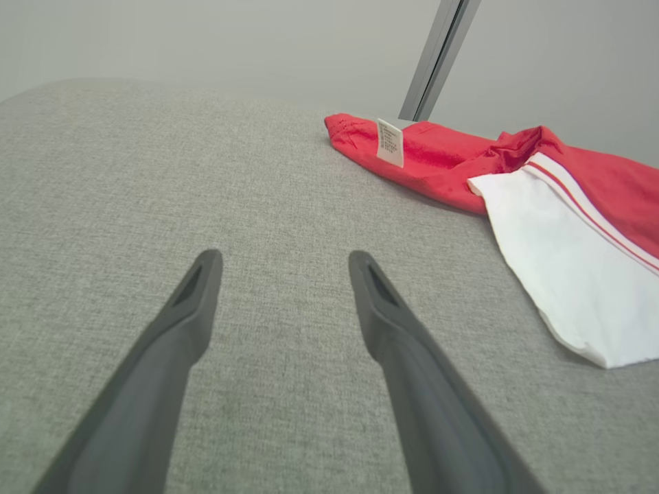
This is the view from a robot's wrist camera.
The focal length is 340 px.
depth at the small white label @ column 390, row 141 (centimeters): 24.3
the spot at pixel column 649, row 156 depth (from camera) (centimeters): 72.8
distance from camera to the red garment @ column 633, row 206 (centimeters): 24.4
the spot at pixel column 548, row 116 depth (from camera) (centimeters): 68.5
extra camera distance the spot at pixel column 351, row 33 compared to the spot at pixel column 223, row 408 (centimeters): 45.2
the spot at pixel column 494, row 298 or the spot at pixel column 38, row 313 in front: spot at pixel column 38, row 313
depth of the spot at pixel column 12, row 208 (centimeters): 17.0
